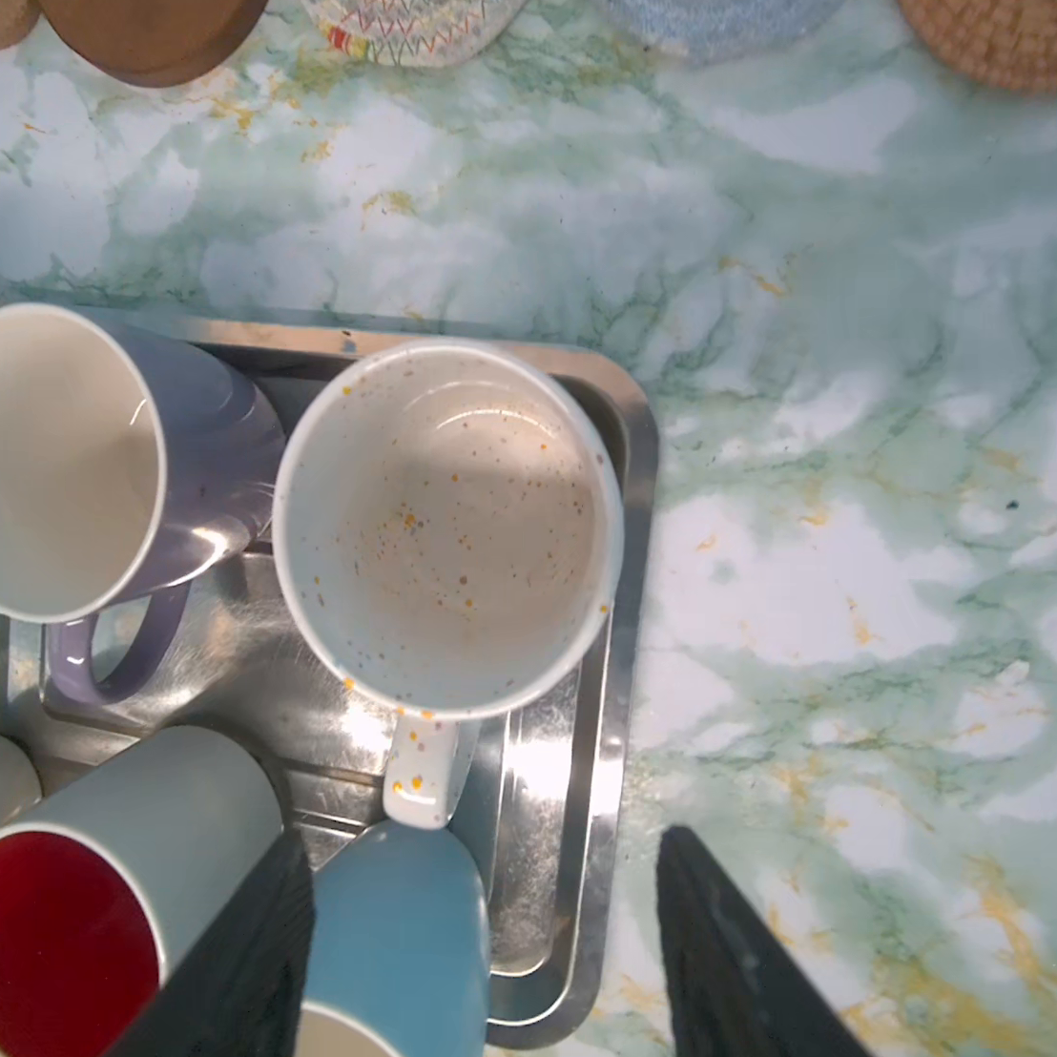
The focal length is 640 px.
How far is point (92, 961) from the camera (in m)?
0.242
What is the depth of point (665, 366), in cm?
23.9
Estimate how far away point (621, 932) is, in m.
0.252
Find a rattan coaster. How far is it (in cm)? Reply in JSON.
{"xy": [1037, 15], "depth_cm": 21.0}
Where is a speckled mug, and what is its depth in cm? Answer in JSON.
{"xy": [445, 516], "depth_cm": 25.2}
